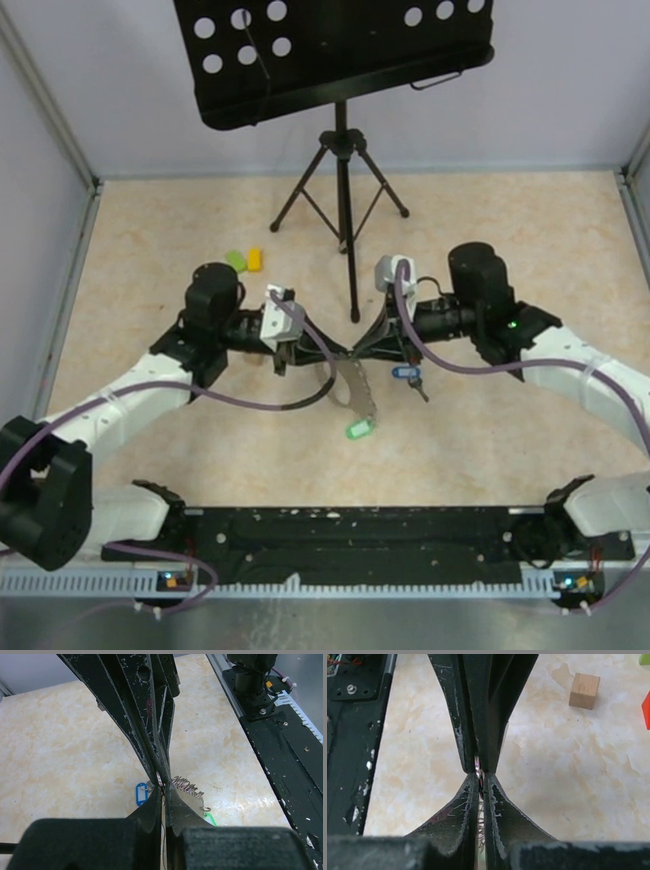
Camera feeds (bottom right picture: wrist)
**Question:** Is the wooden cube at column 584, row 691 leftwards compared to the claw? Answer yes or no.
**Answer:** No.

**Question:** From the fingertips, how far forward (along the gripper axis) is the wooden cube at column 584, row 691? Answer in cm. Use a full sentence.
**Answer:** Ignoring sideways offset, the wooden cube at column 584, row 691 is ahead of the fingertips along the approach axis by 19.4 cm.

